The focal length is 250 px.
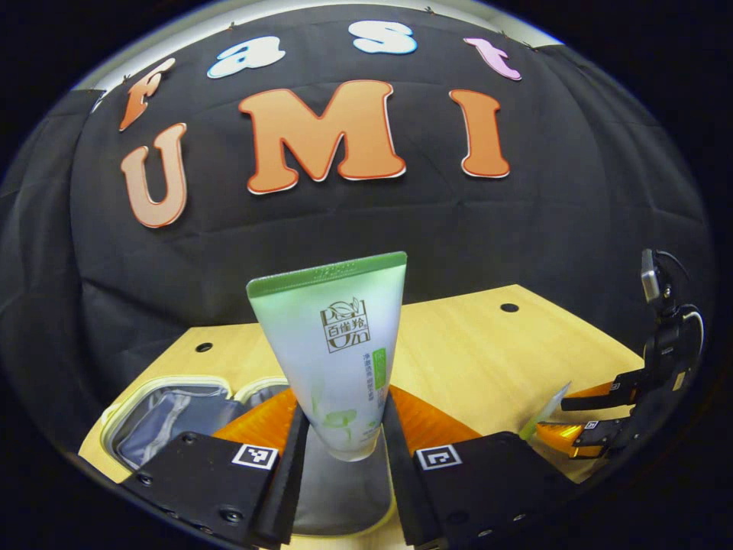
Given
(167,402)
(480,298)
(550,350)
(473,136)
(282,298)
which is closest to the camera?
(282,298)

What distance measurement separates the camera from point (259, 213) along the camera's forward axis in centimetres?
55.8

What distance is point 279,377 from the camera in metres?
0.348

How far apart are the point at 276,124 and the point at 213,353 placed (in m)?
0.688

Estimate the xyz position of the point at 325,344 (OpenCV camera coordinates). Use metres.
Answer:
(-0.014, 0.027, 0.079)

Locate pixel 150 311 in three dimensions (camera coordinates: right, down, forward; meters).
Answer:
(-0.802, 0.151, 0.636)

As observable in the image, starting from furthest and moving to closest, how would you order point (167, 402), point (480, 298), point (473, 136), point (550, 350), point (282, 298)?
point (480, 298)
point (473, 136)
point (550, 350)
point (167, 402)
point (282, 298)

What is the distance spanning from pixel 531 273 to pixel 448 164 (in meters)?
0.539

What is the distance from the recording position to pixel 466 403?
0.318 m

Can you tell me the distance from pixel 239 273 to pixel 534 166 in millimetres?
992

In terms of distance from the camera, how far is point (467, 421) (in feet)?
0.930

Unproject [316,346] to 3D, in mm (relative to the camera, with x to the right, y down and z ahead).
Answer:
(-17, 27, 78)

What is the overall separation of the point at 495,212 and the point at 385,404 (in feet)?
2.306

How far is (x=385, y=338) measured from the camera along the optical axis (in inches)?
3.54

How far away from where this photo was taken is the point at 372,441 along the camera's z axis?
0.122 metres

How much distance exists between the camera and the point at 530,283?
77.3cm

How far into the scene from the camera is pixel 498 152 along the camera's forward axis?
549mm

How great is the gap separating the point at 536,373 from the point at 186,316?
3.295 feet

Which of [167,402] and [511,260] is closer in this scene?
[167,402]

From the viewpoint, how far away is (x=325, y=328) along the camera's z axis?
77 millimetres

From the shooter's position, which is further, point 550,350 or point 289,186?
point 289,186

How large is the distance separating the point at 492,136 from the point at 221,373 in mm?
996

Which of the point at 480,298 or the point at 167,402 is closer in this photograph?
the point at 167,402
